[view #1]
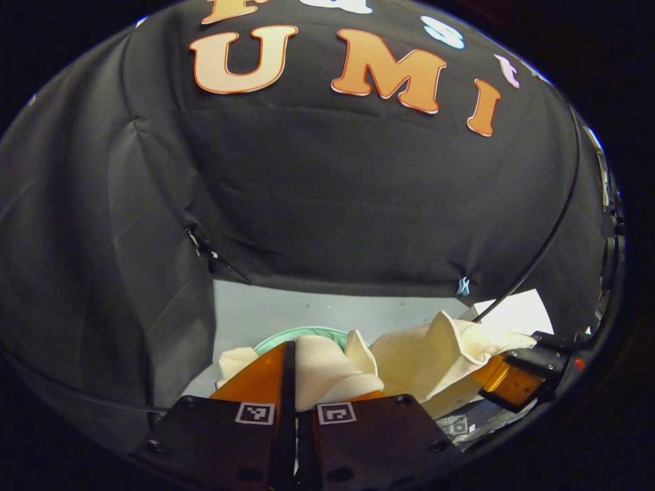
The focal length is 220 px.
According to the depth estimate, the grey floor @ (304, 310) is 1.210 m from the camera.
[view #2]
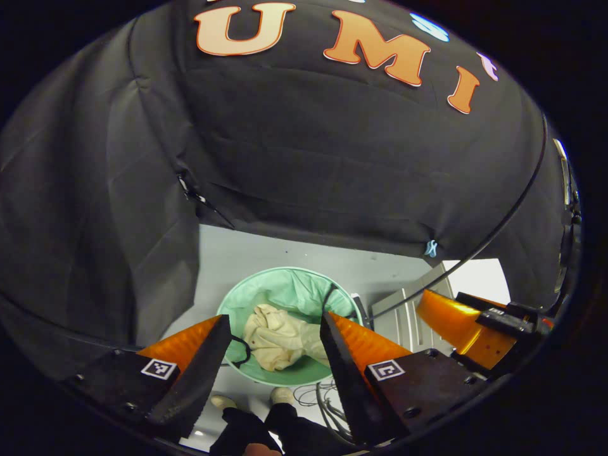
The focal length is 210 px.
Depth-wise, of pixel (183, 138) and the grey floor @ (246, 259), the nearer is pixel (183, 138).
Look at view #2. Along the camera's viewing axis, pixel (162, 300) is 0.794 m out.
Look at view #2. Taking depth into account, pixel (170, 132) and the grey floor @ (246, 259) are 0.910 m apart.
